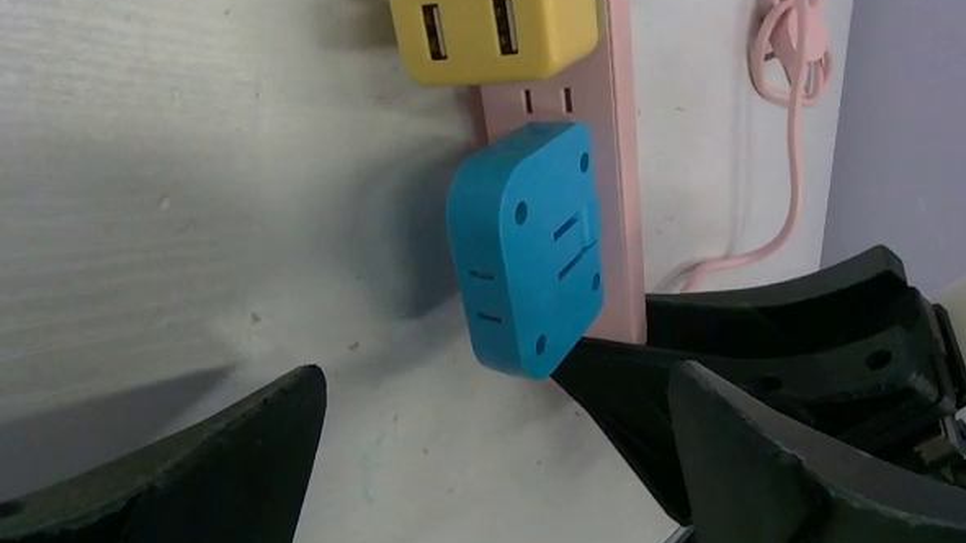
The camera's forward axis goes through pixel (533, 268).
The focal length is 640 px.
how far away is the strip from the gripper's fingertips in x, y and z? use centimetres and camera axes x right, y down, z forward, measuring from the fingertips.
3.2, -6.9, 3.7

